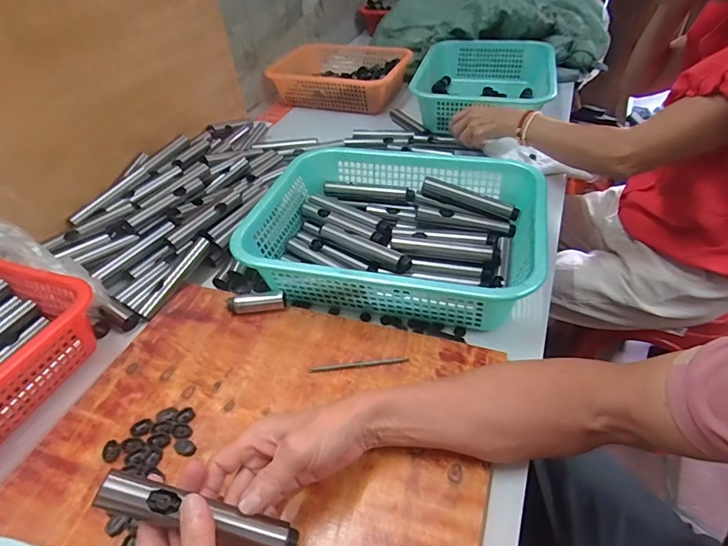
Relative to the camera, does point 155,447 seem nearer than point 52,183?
Yes

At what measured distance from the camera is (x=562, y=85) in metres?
1.097

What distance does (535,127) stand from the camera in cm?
73.2

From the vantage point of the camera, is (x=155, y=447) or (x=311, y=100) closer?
(x=155, y=447)

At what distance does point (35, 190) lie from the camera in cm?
66.1

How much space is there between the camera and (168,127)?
2.843 feet

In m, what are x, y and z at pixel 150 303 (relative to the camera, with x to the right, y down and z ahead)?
(-0.289, 0.041, 0.606)

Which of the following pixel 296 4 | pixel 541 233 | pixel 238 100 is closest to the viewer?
pixel 541 233

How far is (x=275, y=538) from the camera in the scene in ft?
1.136

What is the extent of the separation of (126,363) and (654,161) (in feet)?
2.522

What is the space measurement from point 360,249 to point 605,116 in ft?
2.603

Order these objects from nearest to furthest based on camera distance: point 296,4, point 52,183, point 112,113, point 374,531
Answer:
point 374,531, point 52,183, point 112,113, point 296,4

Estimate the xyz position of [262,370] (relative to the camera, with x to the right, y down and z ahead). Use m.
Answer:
(-0.118, 0.115, 0.520)

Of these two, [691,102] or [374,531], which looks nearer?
[374,531]

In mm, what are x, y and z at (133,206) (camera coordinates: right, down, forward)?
(-364, -105, 704)

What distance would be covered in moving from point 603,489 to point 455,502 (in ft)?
0.894

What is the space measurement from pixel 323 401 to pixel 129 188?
0.507m

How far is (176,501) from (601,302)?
29.76 inches

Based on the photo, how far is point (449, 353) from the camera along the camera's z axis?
0.513 meters

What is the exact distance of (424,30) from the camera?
117.3cm

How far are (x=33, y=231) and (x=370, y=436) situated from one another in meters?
0.590

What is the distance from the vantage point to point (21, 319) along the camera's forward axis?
22.51 inches

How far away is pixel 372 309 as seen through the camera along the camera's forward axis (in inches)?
22.42
